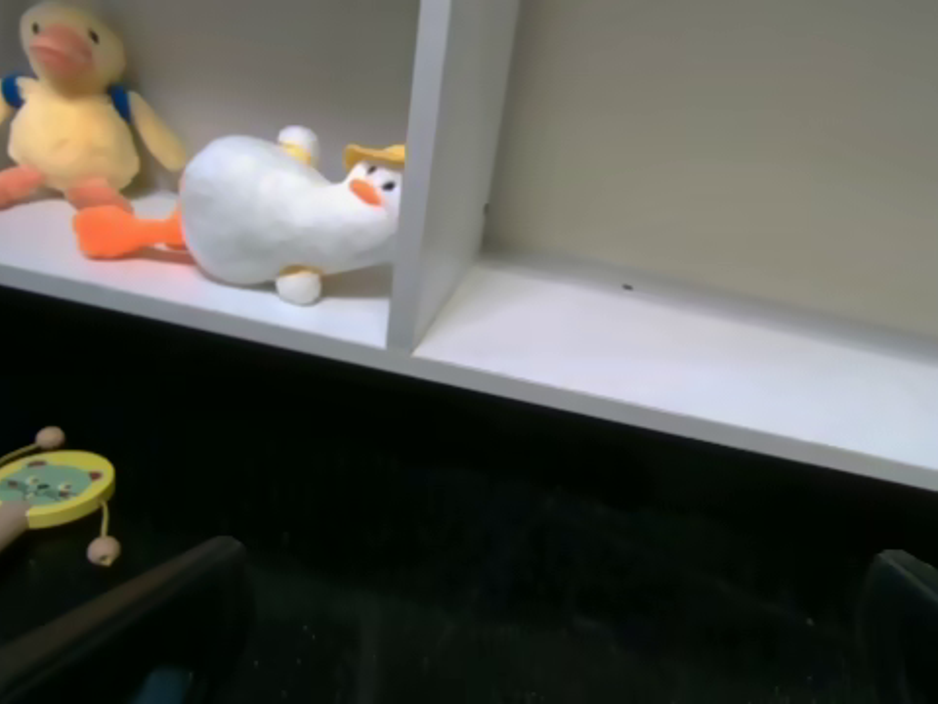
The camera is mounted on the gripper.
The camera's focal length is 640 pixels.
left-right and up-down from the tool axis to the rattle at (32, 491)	Left by 23.5 cm / down by 11.1 cm
